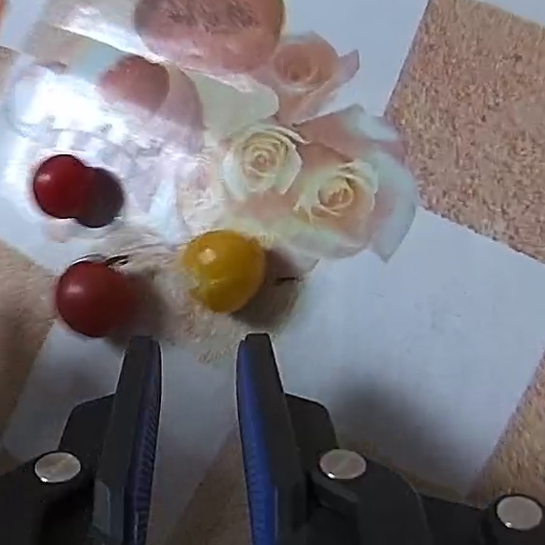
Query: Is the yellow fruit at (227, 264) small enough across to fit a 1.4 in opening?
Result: yes
